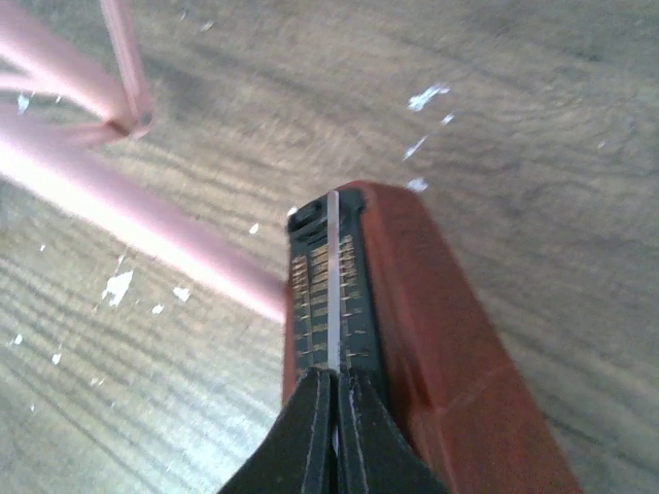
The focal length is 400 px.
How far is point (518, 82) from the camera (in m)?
0.189
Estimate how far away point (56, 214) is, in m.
0.254
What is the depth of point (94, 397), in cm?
22.1
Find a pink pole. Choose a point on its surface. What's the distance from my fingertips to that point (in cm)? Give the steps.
Where the fingertips would meet: pixel (334, 392), depth ≈ 9.5 cm
Pink pole: pixel (65, 175), depth ≈ 8.4 cm
Ahead = object depth - fingertip depth = 8.4 - 9.5 = -1.1 cm
Right of the fingertips ≈ -5.7 cm
Down from the fingertips ≈ -5.0 cm
Distance = √(ahead² + right² + down²) = √((-1.1)² + (-5.7)² + (-5.0)²) = 7.7 cm
